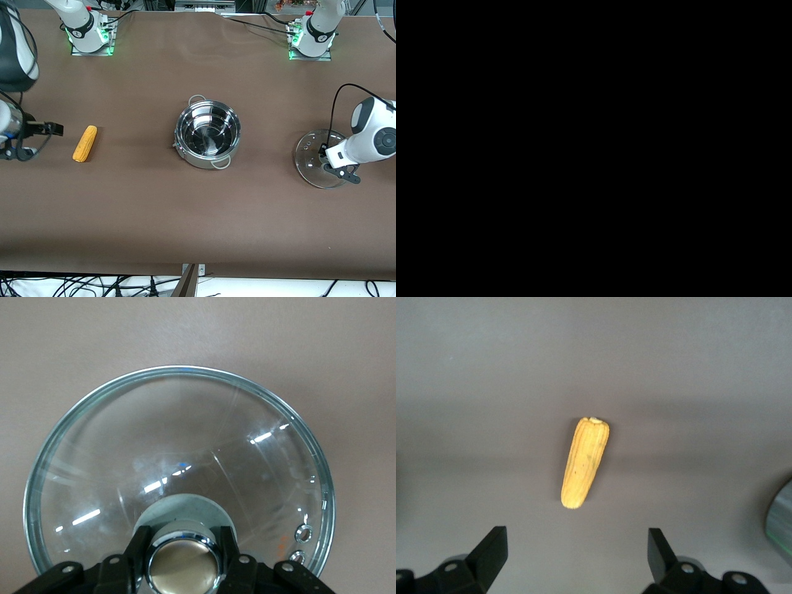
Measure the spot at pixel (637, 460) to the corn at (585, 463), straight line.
Somewhere around 9.7cm.

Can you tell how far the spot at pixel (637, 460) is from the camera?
Around 40.9cm.

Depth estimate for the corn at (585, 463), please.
36.3cm, roughly.

